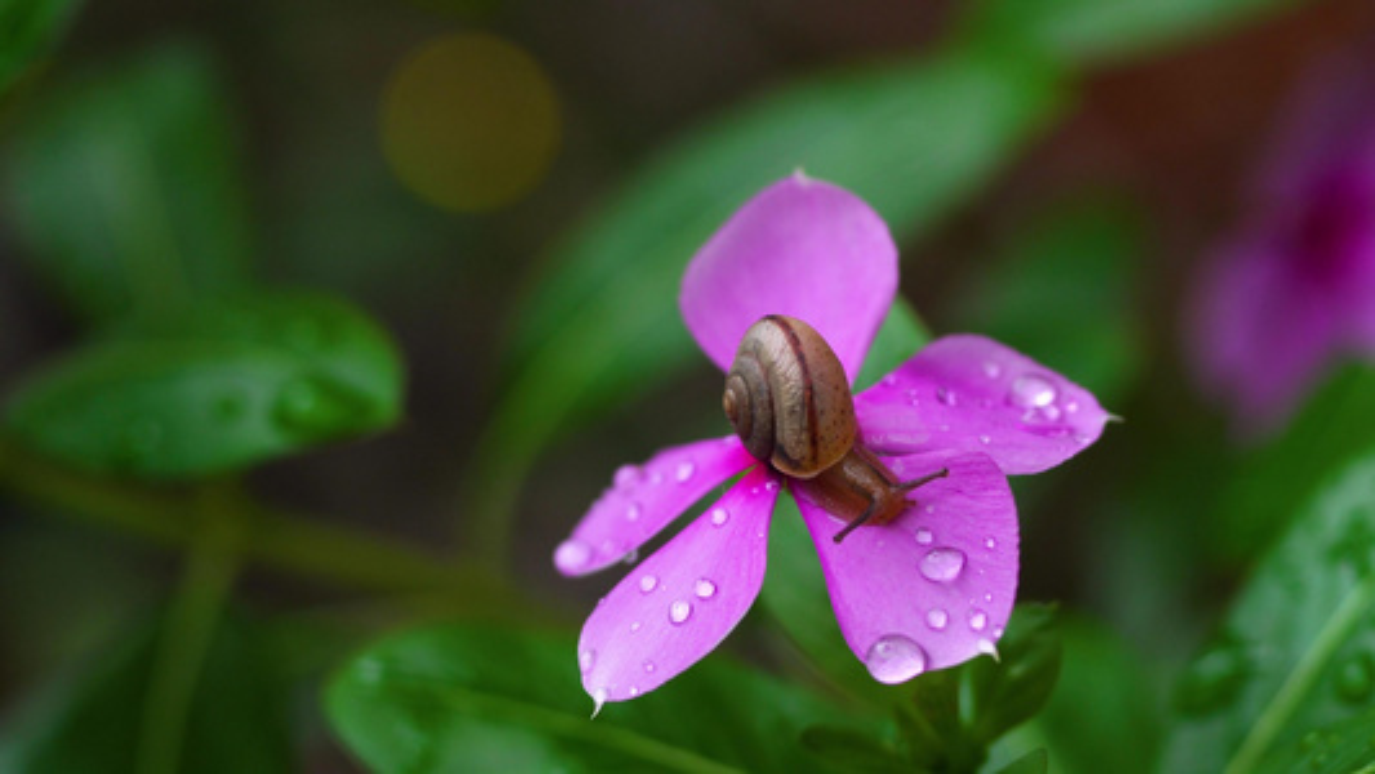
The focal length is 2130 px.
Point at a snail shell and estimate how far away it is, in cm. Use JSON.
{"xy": [790, 398], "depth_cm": 14.3}
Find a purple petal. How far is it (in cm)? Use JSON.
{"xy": [979, 406], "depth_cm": 15.4}
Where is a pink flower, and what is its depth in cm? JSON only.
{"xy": [901, 419], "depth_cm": 15.5}
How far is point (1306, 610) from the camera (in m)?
0.175
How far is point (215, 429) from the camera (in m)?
0.198
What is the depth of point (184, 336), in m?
0.210
